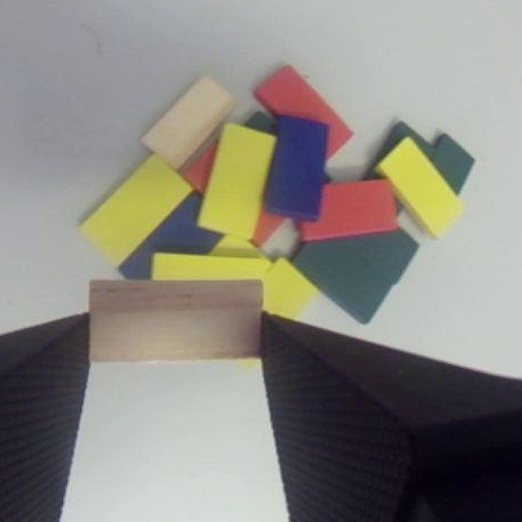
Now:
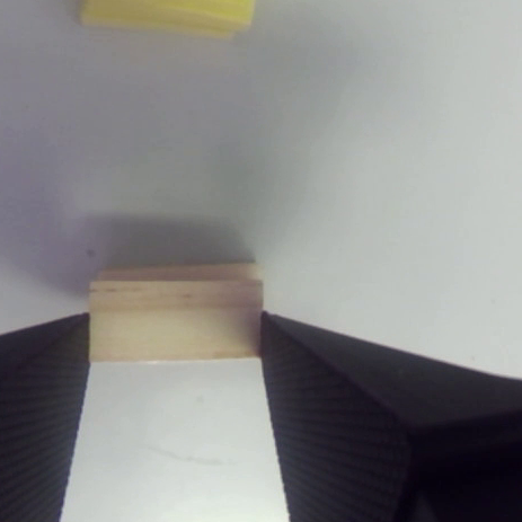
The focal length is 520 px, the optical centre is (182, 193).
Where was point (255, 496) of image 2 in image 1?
out of view
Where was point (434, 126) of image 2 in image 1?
out of view
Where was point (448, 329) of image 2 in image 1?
out of view
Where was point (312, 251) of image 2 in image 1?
out of view
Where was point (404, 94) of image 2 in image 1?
out of view
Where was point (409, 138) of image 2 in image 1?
out of view
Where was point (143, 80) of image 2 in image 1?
out of view
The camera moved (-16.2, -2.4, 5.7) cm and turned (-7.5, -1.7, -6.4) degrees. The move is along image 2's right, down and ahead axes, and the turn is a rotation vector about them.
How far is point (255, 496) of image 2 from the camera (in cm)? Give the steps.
In image 1: out of view, so can't triangulate
Estimated depth ≈ 13.0 cm
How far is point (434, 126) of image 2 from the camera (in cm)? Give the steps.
In image 1: out of view, so can't triangulate
Estimated depth ≈ 14.2 cm
